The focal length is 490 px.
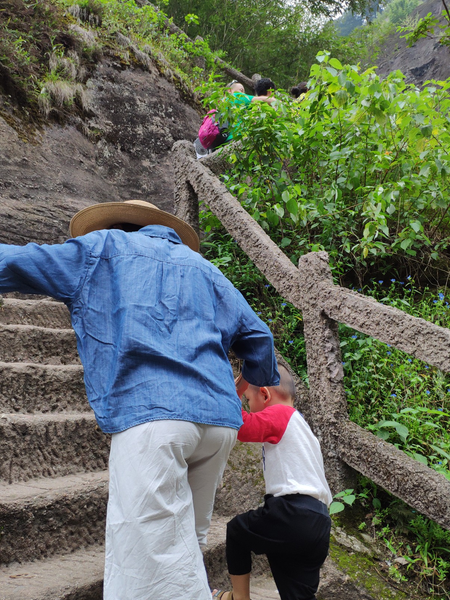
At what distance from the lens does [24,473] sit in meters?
1.95

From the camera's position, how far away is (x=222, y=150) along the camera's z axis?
12.6 feet

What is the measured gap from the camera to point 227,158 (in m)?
3.93

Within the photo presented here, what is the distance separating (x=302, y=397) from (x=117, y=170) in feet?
13.5

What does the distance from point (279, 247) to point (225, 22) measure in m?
10.8

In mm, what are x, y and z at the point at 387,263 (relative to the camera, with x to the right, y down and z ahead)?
(1214, -273, 3650)

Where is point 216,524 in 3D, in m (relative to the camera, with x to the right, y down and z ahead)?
(-0.04, 1.03, 2.20)

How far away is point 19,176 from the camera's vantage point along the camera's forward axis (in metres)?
4.57

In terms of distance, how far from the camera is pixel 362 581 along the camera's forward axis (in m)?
2.04

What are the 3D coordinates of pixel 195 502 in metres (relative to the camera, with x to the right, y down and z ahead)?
(-0.09, 0.65, 1.54)

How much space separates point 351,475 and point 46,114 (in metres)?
4.80

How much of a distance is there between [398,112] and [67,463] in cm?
283

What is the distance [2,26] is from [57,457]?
5.22 meters

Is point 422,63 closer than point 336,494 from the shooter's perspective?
No

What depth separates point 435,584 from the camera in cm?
201

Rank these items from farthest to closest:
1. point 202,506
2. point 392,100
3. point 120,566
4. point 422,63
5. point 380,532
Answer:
1. point 422,63
2. point 392,100
3. point 380,532
4. point 202,506
5. point 120,566

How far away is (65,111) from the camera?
18.4 ft

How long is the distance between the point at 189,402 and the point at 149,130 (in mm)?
5674

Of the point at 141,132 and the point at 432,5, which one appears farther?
the point at 432,5

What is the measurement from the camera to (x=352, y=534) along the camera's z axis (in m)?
2.25

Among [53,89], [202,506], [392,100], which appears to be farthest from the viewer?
[53,89]

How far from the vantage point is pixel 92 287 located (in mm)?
1459

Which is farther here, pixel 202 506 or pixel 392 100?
pixel 392 100
